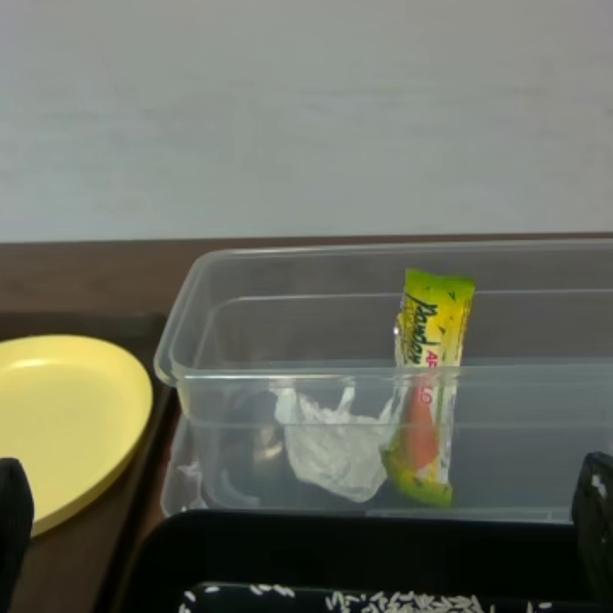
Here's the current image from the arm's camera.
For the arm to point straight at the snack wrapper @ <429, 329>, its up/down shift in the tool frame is 3.0 inches down.
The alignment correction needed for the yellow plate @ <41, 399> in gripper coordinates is 6.9 inches to the left and 5.8 inches down.
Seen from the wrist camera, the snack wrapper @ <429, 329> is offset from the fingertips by 3.1 inches to the right.
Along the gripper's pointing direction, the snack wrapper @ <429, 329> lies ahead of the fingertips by 8.5 inches.
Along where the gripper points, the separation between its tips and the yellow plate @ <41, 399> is 9.7 inches.
